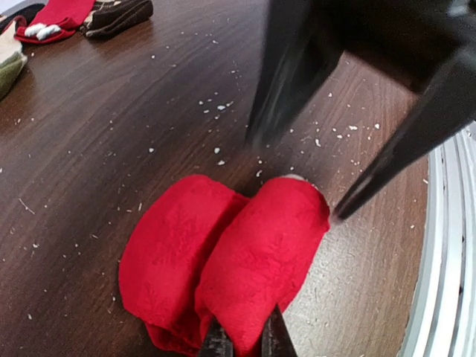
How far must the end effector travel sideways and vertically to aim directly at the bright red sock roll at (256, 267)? Right by 0.1 inches, up by 1.1 inches
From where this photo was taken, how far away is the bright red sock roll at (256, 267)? 3.2 inches
